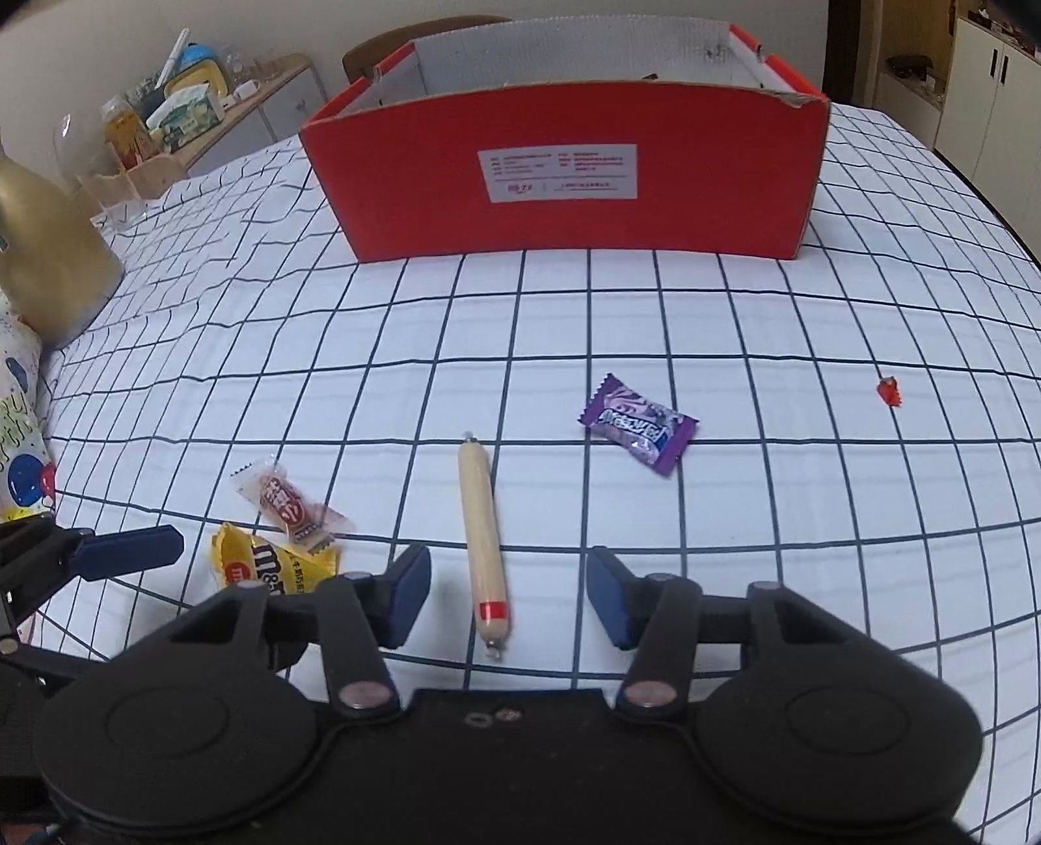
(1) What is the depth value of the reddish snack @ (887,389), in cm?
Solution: 17.8
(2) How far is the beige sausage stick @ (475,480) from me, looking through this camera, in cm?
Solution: 18.8
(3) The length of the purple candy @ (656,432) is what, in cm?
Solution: 4.3
